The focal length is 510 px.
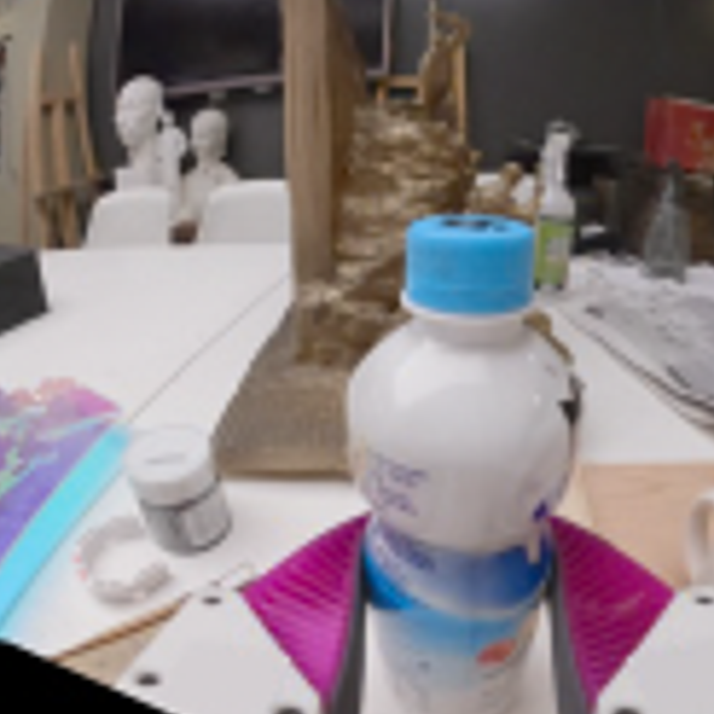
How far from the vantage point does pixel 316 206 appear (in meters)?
0.408

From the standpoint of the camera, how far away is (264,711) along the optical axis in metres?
0.068

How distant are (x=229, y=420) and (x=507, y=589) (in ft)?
0.964

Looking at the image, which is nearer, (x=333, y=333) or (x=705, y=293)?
(x=333, y=333)

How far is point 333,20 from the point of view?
0.386 meters

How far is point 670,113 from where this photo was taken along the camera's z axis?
59.03 inches

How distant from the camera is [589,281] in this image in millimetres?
715

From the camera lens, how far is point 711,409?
1.199 feet

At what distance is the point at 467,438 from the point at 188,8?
2.691 meters

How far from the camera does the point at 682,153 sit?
1546 mm

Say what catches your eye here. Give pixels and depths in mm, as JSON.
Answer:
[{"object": "small dark-capped jar", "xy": [182, 502], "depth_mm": 266}, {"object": "light counter", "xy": [159, 380], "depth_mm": 496}, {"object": "light blue cap", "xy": [467, 269], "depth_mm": 91}, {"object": "small white round lid", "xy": [119, 571], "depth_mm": 264}, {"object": "tall wooden board", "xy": [322, 235], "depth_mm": 418}]

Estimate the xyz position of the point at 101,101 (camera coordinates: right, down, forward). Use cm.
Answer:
(-151.4, -135.2, 229.1)

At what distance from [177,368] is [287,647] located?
46.6 cm

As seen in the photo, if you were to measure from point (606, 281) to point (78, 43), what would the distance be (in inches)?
114.00

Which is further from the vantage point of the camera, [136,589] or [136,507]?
[136,507]

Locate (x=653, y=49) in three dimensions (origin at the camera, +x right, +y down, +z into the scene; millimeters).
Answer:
(1308, -1447, 1737)

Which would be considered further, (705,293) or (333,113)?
(705,293)

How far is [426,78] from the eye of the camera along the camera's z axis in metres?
0.499
